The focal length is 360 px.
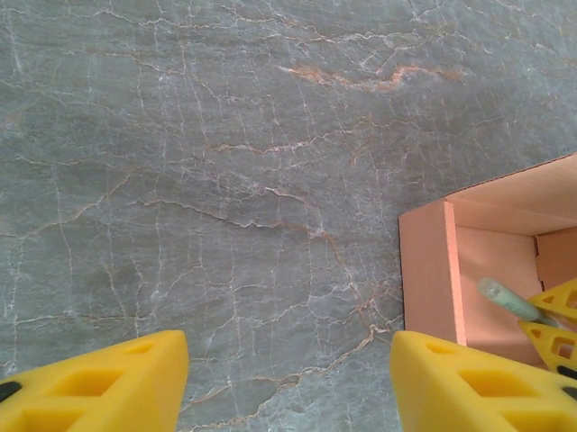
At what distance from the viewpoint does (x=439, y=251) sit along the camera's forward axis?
0.648ft

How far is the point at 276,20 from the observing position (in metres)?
0.223

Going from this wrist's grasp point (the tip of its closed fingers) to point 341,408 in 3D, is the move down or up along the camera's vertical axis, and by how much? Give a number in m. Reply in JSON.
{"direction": "down", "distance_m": 0.069}

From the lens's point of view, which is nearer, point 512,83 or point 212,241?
point 212,241

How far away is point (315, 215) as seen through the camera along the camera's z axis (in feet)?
0.680

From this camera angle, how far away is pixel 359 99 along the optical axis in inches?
9.47

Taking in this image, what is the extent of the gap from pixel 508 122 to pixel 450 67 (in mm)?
77

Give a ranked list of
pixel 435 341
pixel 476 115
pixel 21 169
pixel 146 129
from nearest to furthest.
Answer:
1. pixel 435 341
2. pixel 21 169
3. pixel 146 129
4. pixel 476 115

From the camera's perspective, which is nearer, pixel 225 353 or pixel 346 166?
pixel 225 353

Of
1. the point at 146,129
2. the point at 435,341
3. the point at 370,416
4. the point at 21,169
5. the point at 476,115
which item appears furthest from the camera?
the point at 476,115

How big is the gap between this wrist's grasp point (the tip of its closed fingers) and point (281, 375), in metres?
0.098

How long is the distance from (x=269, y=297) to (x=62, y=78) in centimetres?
14.4

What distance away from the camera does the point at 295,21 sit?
0.753ft

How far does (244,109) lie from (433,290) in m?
0.148

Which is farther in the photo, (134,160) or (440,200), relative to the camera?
(440,200)

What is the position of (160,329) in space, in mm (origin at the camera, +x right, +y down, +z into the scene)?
(-56, 51, 160)

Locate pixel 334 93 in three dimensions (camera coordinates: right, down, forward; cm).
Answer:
(3.3, -8.1, 23.2)

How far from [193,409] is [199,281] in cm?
5.7

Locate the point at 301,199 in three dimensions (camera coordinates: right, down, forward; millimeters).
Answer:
(10, -10, 205)

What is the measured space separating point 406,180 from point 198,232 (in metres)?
0.148

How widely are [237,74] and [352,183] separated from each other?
9.5 cm

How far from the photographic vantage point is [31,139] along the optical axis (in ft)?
0.499

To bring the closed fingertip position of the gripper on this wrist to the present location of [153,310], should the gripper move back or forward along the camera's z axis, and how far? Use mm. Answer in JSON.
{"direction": "forward", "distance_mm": 66}

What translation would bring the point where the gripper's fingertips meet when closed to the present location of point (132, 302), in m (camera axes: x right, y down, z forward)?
(-0.068, 0.004, 0.063)

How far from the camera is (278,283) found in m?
0.189

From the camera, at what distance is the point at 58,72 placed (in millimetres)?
162

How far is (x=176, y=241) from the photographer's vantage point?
0.559 ft
